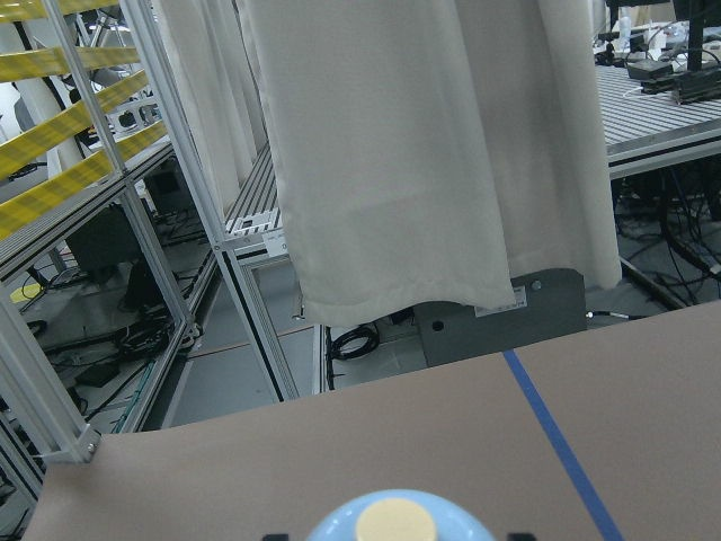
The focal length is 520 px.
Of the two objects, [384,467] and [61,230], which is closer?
[384,467]

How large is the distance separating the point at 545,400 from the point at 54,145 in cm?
178.4

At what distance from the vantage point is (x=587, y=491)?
1.057ft

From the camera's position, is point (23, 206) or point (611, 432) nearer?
point (611, 432)

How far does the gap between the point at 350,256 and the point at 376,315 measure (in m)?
0.14

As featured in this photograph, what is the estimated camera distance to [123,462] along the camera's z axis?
1.480ft

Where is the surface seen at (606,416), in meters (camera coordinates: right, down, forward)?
(0.175, 0.102, 0.372)

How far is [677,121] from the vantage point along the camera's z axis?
40.21 inches

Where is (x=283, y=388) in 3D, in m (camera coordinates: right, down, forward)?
(-0.176, 0.263, 1.192)

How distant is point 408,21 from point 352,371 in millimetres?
1187

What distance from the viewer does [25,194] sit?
1.50 m

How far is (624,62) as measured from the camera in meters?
1.66

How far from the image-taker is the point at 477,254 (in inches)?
39.41

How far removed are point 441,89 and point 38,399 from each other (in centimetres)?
73.0

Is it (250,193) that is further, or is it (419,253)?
(250,193)

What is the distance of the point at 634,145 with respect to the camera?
1.00m

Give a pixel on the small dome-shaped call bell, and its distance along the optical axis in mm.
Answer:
(394, 521), 154 mm

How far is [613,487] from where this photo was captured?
0.32 meters
